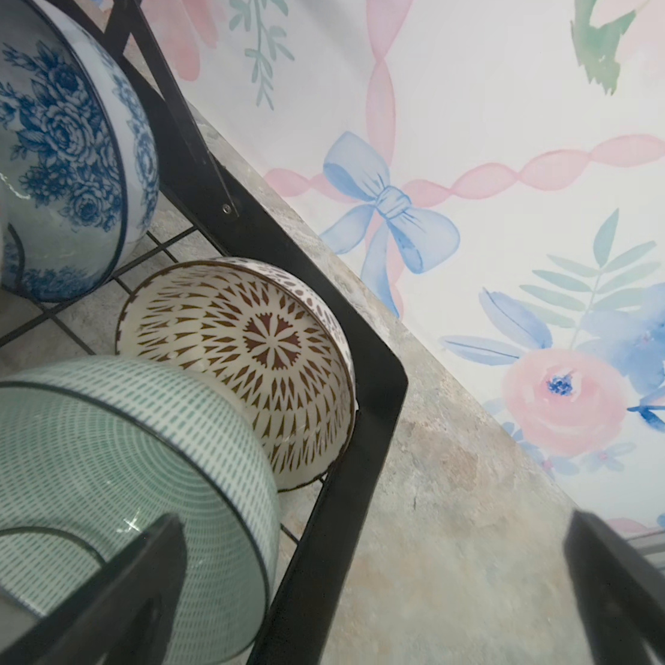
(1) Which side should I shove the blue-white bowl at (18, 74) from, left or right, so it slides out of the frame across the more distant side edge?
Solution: left
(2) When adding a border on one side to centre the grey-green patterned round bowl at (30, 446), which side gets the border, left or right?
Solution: left
